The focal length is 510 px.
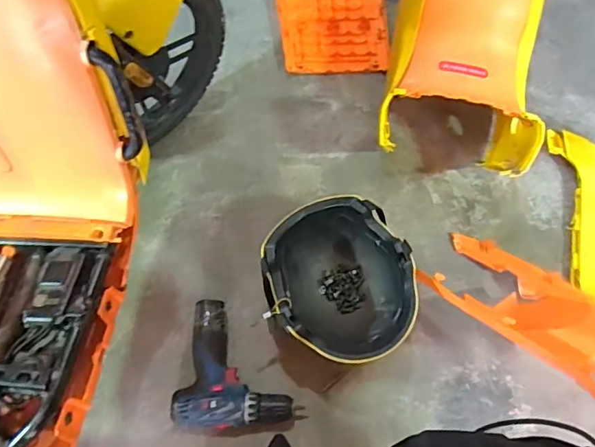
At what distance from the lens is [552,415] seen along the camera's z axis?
786 mm

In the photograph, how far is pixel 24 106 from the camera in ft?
1.897

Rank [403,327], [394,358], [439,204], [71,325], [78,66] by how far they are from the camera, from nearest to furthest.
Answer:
[78,66]
[71,325]
[403,327]
[394,358]
[439,204]

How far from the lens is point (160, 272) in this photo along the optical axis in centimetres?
92.2

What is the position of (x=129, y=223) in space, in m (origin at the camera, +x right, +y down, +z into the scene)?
(-0.217, 0.000, 0.671)

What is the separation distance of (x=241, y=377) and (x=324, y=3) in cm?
89.9

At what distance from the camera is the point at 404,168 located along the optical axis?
102.6cm

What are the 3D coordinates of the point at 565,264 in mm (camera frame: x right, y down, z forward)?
(495, 75, 918)

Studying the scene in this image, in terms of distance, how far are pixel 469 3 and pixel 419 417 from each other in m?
0.717

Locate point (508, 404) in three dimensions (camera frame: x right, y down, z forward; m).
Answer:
(0.336, 0.289, 0.803)

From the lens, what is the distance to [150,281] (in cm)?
91.2

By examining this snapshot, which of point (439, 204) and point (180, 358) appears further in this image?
point (439, 204)

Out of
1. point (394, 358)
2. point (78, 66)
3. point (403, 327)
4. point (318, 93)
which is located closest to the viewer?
point (78, 66)

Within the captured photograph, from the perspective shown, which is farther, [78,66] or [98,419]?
[98,419]

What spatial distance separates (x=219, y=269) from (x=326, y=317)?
23.1 centimetres

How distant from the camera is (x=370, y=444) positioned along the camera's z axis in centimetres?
77.8

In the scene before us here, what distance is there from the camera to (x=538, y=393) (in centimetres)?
80.3

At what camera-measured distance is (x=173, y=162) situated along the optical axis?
3.382ft

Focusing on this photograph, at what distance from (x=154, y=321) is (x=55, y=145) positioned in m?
0.367

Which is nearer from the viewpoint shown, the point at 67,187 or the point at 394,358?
the point at 67,187

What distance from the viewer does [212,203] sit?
99.3 centimetres

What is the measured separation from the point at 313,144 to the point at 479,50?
37.1cm

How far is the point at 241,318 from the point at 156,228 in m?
0.244
